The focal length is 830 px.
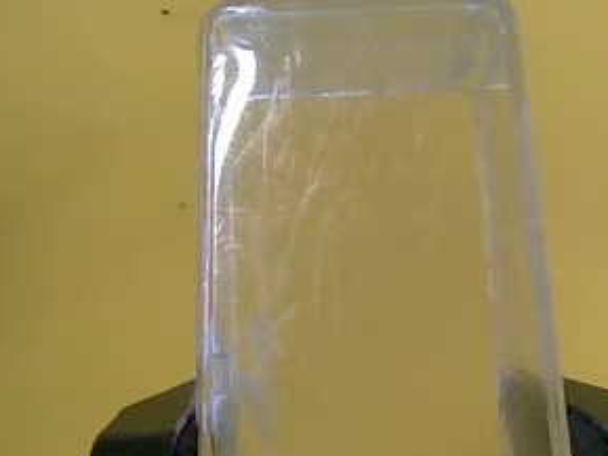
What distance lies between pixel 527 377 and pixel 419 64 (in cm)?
4.2

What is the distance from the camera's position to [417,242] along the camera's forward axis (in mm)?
101

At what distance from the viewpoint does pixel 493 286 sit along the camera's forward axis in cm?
9.9

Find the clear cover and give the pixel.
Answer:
[369, 400]

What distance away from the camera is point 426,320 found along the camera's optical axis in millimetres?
96

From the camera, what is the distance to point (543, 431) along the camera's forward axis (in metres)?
0.09

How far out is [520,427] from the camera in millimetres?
88

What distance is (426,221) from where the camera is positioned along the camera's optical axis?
0.334ft

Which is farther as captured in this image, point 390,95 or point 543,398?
point 390,95

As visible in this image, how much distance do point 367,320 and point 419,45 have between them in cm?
3.5

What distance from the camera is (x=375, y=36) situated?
0.10m

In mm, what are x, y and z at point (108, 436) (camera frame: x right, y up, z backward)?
(-19, -20, -77)

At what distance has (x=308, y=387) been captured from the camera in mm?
92

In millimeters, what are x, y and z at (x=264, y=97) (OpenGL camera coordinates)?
(-5, 16, -106)
